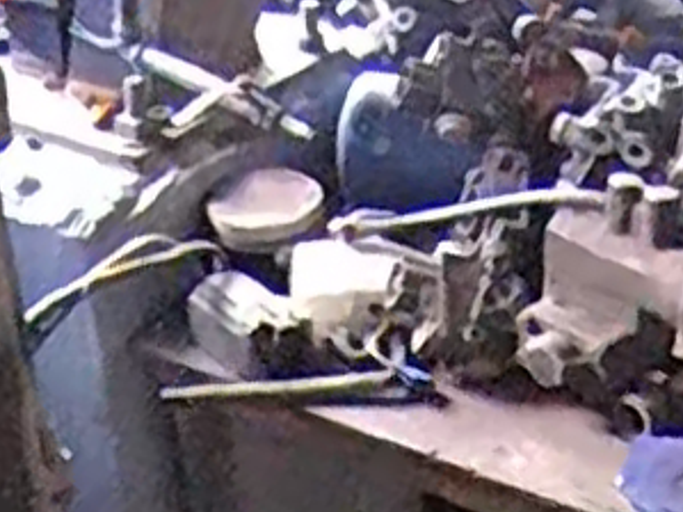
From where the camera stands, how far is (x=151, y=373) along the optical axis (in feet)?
3.945

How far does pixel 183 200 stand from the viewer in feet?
4.055

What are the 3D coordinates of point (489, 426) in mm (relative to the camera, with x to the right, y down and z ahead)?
(116, 133, 1049)

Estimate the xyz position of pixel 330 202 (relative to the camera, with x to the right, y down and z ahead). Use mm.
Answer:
(-11, -51, 1288)

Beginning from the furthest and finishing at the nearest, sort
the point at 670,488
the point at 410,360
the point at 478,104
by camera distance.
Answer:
the point at 478,104 → the point at 410,360 → the point at 670,488

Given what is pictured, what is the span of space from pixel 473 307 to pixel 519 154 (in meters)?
0.156

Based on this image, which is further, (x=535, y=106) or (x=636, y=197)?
(x=535, y=106)

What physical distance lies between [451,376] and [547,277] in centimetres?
11.2

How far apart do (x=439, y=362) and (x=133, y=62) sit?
1.349 feet

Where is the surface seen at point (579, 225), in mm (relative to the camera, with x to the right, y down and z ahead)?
(192, -25, 1085)

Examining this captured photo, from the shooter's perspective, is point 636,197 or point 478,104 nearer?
point 636,197

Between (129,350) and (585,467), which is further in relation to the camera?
(129,350)

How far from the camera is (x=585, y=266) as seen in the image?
1.074m

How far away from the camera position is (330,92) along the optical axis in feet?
4.675

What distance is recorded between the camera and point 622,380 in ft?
3.414

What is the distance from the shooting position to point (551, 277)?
3.599 ft

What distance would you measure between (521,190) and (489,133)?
0.255 feet

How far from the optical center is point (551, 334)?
1070 mm

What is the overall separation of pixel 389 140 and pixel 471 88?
0.097m

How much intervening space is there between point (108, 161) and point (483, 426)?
0.441m

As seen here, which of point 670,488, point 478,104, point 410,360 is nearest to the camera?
point 670,488

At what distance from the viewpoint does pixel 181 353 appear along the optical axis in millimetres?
1176

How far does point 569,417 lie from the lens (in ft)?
3.411
